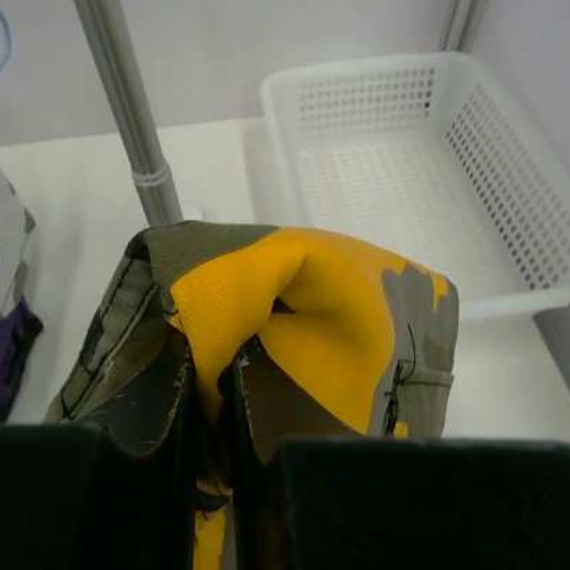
Operator: How wide should I open the fingers to get around the white basket near (x=410, y=155)? (in millimeters) A rough figure will do.
Robot: Roughly 264 millimeters.
Operator: Distance of the white basket near (x=410, y=155) from the lens? (in millimeters) A rough figure will do.
Robot: Roughly 676 millimeters.
